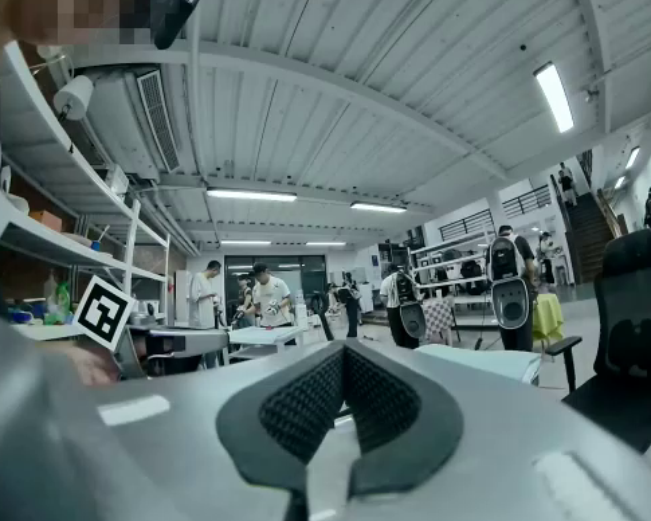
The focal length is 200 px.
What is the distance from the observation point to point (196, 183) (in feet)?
8.208

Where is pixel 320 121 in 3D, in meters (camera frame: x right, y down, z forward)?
(-0.084, -1.502, 1.906)

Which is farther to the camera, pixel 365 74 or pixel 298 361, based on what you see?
pixel 365 74

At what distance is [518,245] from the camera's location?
54.09 inches

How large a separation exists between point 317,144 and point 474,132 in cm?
211.9

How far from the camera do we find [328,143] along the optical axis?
2.251m

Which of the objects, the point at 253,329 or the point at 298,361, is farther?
the point at 253,329

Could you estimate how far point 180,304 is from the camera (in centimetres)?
430.3

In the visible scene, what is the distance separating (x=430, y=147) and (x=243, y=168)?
8.714ft

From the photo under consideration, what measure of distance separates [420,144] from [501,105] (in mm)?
1146

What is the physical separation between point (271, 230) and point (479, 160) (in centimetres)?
451.1

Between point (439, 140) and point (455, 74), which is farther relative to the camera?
point (439, 140)

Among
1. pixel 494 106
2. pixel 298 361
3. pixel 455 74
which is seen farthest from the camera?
pixel 494 106

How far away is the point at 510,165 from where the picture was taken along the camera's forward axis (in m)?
2.618

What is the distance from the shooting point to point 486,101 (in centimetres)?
143.1

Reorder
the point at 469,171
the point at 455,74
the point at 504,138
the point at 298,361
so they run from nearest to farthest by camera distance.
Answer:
the point at 298,361 → the point at 455,74 → the point at 504,138 → the point at 469,171

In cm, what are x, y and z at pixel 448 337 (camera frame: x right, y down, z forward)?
(194.6, 128.3, 283.2)

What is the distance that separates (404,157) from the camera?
8.536ft

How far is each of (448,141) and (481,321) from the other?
10.782 feet

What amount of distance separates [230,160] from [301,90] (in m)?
1.392

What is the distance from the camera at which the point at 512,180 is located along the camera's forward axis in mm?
2720

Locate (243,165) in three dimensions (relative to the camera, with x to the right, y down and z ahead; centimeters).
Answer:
(-115.4, -128.2, 254.1)

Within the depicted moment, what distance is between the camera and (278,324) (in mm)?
2668
